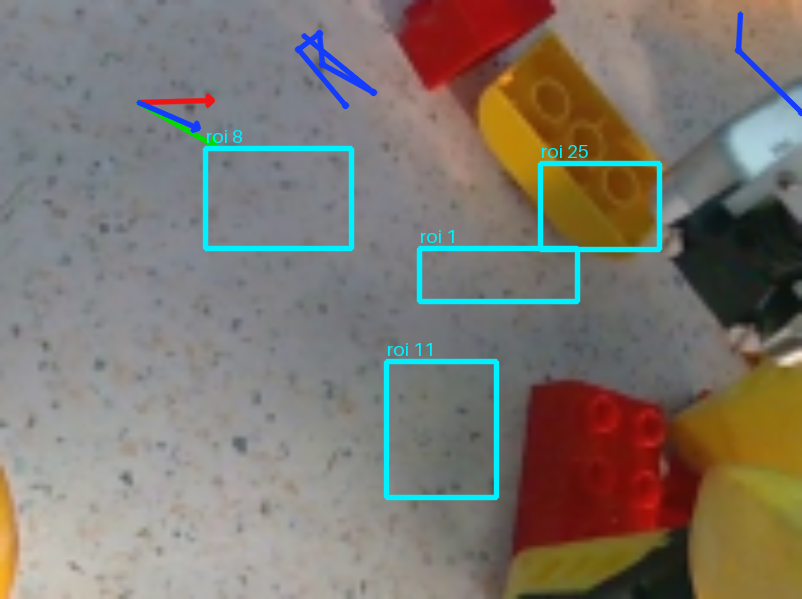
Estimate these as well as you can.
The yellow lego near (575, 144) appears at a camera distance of 10.7 inches.
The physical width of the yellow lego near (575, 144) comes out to 1.5 inches.
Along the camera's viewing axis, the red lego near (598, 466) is 9.3 inches out.
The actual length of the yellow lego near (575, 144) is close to 2.5 inches.
